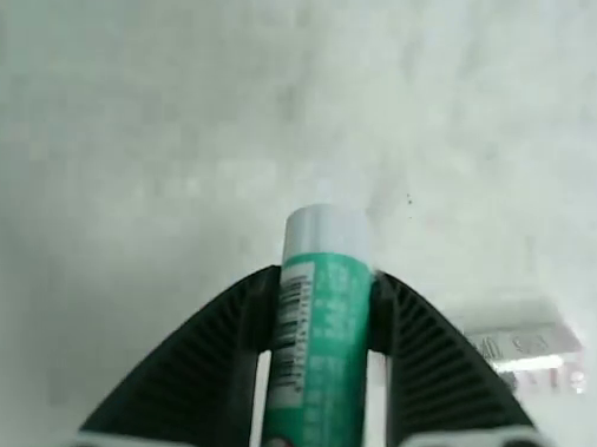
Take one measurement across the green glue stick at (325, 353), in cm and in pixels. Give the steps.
Physical size ~ 2.0 cm
Opposite edges: (271, 350), (367, 356)
Size in pixels = sqrt((367 - 271)**2 + (356 - 350)**2) = 96 px
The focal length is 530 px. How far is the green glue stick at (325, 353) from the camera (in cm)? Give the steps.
Depth = focal length * physical size / size in pixels = 530 * 2.0 / 96 = 11.0 cm
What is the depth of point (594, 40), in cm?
15.5
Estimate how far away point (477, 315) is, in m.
0.18
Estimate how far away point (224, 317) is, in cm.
11.1
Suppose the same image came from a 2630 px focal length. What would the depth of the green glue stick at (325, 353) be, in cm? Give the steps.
Depth = focal length * physical size / size in pixels = 2630 * 2.0 / 96 = 54.8 cm
